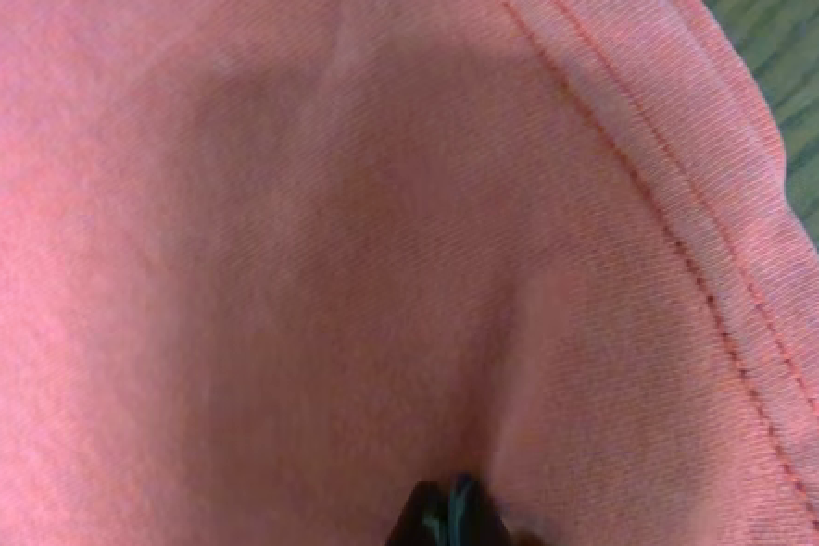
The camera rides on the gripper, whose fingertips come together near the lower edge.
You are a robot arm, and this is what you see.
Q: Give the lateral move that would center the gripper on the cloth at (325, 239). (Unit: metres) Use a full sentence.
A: The horizontal offset in the image from the tool tip to the cloth at (325, 239) is 0.019 m left.
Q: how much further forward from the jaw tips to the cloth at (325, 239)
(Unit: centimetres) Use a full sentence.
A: Depth-wise, along the approach, the cloth at (325, 239) lies in front of the fingers by 1.8 cm.
